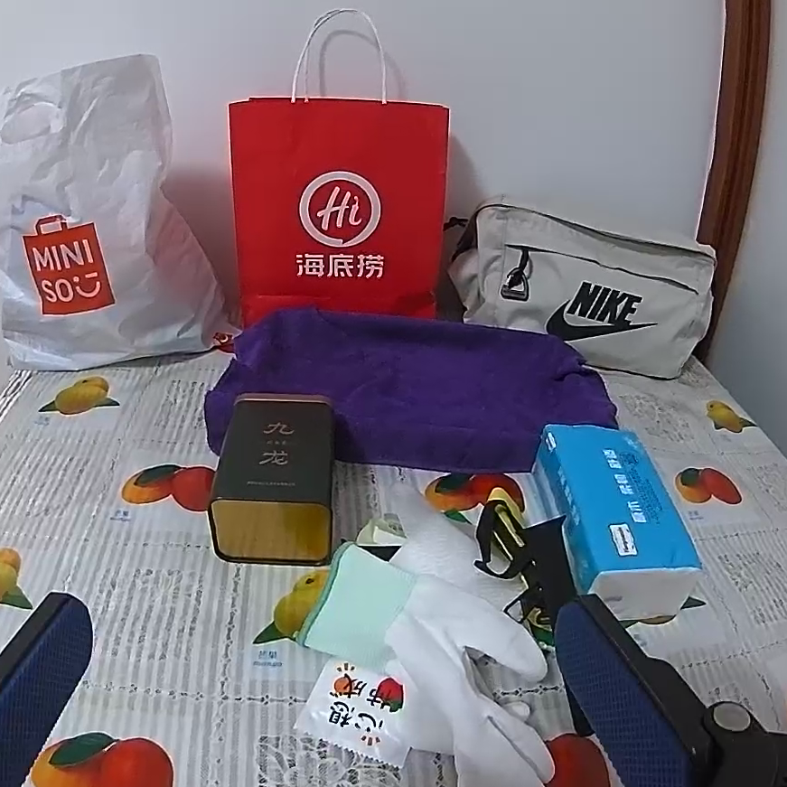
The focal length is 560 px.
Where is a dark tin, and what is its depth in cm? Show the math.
Position in the image: (276, 482)
Edge pixels: (212, 481), (332, 481)
Apparent span = 332 - 212 = 120 px
Actual span ≈ 7.9 cm
Depth = focal length × actual span / apparent span = 560 × 7.9 / 120 = 36.9 cm
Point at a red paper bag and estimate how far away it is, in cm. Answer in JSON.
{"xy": [338, 201], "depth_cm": 54.5}
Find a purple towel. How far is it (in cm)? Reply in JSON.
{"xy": [406, 391], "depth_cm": 55.0}
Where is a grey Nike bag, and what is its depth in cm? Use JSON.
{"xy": [586, 292], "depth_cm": 57.6}
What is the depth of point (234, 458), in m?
0.38
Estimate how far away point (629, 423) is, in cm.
52.4
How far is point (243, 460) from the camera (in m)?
0.37
